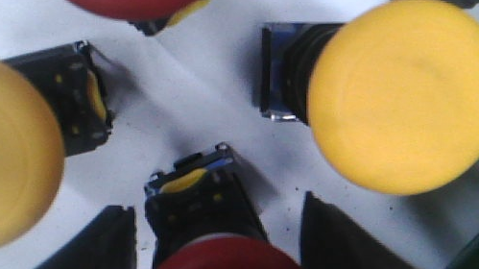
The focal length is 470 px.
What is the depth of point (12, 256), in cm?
16.7
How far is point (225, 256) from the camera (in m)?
0.096
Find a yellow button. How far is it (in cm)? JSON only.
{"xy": [406, 95], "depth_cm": 8.9}
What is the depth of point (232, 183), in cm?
13.2
